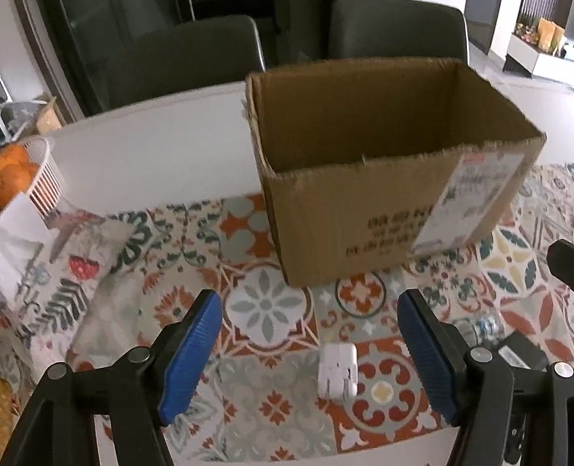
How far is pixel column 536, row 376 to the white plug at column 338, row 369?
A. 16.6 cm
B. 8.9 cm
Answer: A
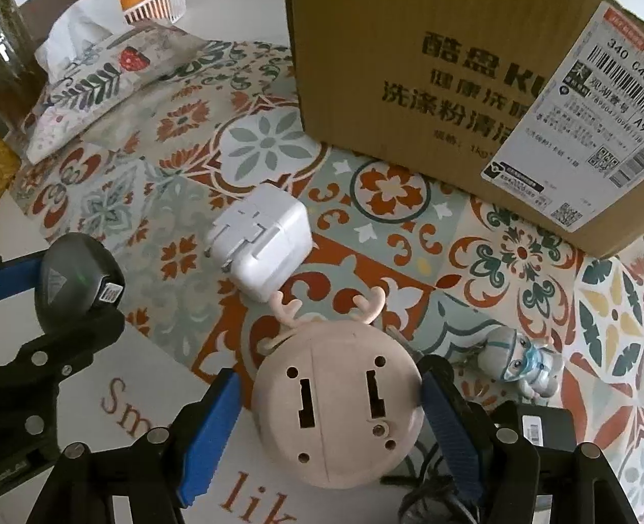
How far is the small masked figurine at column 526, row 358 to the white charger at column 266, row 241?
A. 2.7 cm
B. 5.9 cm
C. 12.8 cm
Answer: C
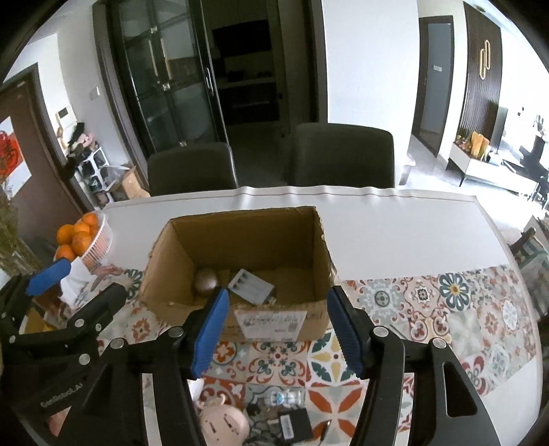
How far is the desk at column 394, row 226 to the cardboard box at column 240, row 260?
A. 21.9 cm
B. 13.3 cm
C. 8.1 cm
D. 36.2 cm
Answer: D
